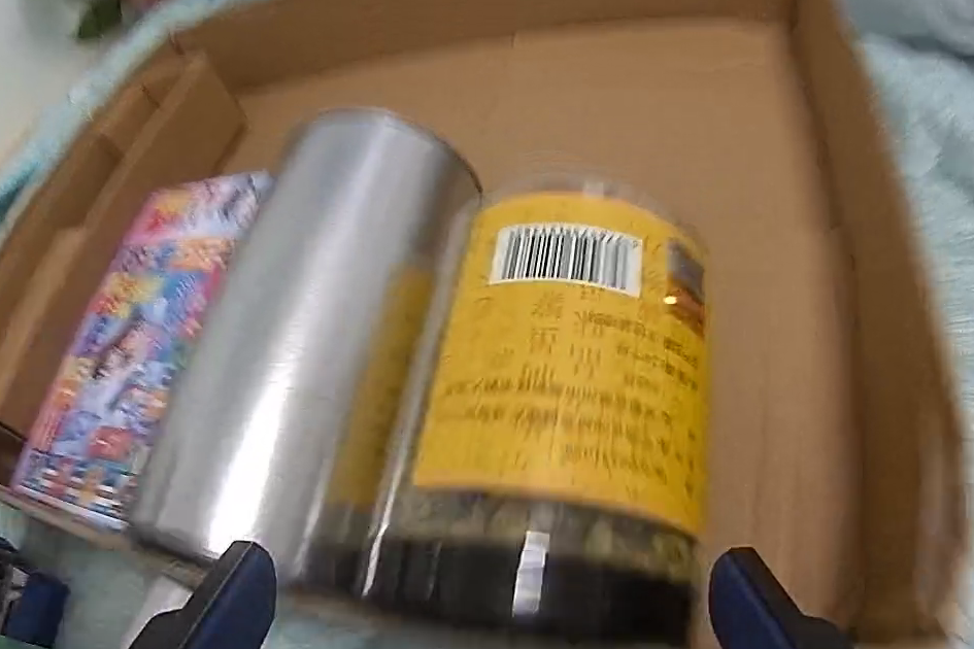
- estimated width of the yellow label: 59 mm
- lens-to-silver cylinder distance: 159 mm
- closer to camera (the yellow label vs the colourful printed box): The yellow label
